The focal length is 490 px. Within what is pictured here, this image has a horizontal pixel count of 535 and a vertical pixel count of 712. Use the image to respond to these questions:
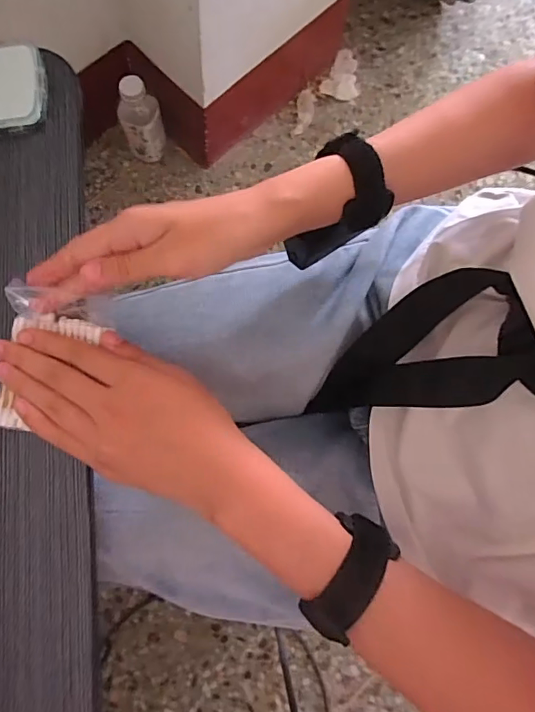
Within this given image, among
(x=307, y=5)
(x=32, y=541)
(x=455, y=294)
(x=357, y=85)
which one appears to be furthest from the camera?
(x=357, y=85)

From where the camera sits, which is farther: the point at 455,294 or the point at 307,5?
the point at 307,5

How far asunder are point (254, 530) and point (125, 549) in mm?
120

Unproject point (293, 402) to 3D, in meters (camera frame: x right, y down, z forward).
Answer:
(0.016, 0.033, 0.413)

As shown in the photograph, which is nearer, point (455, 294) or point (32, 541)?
point (32, 541)

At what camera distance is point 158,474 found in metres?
0.280

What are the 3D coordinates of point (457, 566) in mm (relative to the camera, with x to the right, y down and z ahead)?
(123, 135, 359)

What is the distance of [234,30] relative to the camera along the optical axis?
62.7cm

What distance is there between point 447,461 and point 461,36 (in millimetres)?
986

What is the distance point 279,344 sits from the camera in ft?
1.233

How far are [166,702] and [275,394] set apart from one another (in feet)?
1.996

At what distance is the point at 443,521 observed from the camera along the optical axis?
0.367 m

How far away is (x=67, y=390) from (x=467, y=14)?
44.63 inches

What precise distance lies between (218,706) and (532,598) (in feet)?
1.959

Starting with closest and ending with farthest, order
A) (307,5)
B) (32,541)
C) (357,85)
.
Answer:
1. (32,541)
2. (307,5)
3. (357,85)

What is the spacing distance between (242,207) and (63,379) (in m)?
0.149

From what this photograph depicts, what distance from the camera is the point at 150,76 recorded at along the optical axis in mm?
778

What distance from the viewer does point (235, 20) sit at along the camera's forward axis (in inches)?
24.13

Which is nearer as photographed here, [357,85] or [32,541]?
[32,541]

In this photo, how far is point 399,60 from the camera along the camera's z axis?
94.8 centimetres

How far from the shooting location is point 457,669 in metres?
0.281

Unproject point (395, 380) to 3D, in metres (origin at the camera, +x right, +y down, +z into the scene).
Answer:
(0.085, 0.012, 0.354)

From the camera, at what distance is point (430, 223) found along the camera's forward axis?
433mm
